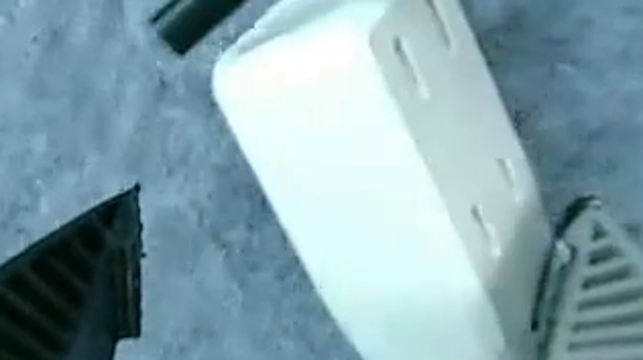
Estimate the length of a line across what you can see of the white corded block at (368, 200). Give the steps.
Physical span ≈ 3.1 cm
Endpoints: (291, 239), (511, 129)
Apparent span = √((511 - 291)² + (239 - 129)²) = 246 px
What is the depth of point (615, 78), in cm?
12.4
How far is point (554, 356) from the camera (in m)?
0.094
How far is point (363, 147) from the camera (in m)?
0.103
